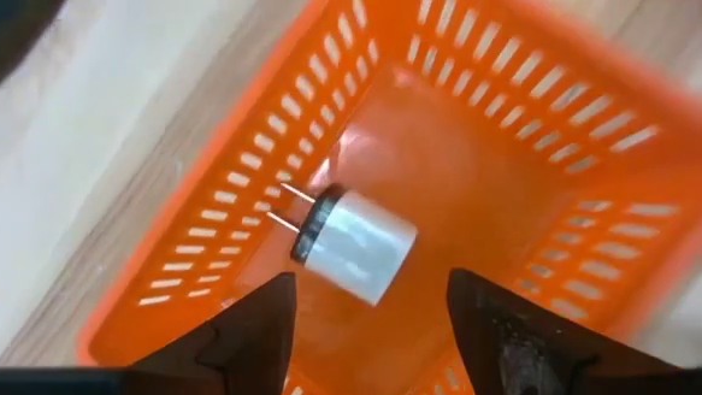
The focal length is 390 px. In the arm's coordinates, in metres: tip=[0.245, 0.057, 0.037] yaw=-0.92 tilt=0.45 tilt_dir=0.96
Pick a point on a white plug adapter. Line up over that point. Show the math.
White plug adapter: at (357, 241)
Going straight down, the gripper lands at: (380, 283)
Gap right in the image: about -0.007 m
Gap up in the image: about 0.014 m
Image right, in the arm's axes = (cos(yaw), sin(yaw)) = (cos(-0.92), sin(-0.92)) = (0.606, -0.796)
Image up, in the arm's axes = (-sin(yaw), cos(yaw)) = (0.796, 0.606)
Move = gap right * image right + gap up * image up = -0.007 * (0.606, -0.796) + 0.014 * (0.796, 0.606) = (0.007, 0.014) m
New position = tip + move = (0.245, 0.057) + (0.007, 0.014) = (0.252, 0.071) m
Distance to move = sqrt(0.007^2 + 0.014^2) = 0.016 m
Lined up already (within 0.02 m)? 0.016 < 0.02, so yes
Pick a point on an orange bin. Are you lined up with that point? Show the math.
Orange bin: at (501, 181)
Going straight down, the gripper lands at: (380, 283)
Gap right in the image: about 0.046 m
Gap up in the image: about 0.037 m
Image right, in the arm's axes = (cos(yaw), sin(yaw)) = (cos(-0.92), sin(-0.92)) = (0.606, -0.796)
Image up, in the arm's axes = (-sin(yaw), cos(yaw)) = (0.796, 0.606)
Move = gap right * image right + gap up * image up = 0.046 * (0.606, -0.796) + 0.037 * (0.796, 0.606) = (0.057, -0.014) m
New position = tip + move = (0.245, 0.057) + (0.057, -0.014) = (0.302, 0.043) m
Distance to move = sqrt(0.057^2 + (-0.014)^2) = 0.059 m
Lined up (within 0.02 m)? 0.059 >= 0.02, so no
